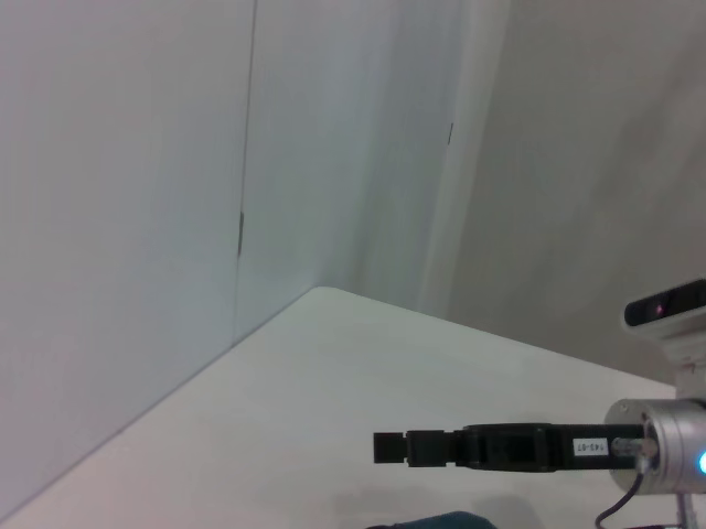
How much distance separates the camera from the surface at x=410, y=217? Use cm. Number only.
115.0
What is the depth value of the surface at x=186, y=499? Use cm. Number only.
49.2
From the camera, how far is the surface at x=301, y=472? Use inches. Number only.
21.2
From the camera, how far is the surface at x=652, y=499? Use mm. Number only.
571
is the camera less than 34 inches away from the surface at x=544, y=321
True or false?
false
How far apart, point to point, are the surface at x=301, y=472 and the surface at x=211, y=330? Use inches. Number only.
6.7
